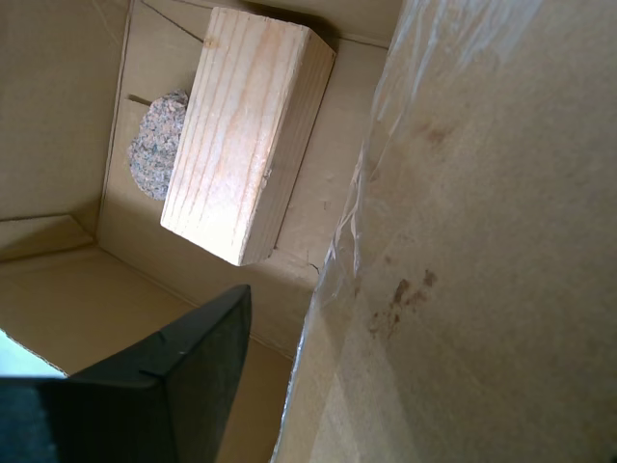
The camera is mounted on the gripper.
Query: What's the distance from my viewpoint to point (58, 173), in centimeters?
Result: 26.1 centimeters
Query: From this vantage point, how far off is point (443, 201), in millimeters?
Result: 66 millimeters
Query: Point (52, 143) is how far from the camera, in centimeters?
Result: 25.0 centimeters
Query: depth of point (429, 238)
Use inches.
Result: 2.7 inches
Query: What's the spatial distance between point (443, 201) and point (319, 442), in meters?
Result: 0.072 meters
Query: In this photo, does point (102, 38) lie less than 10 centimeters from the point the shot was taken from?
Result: no
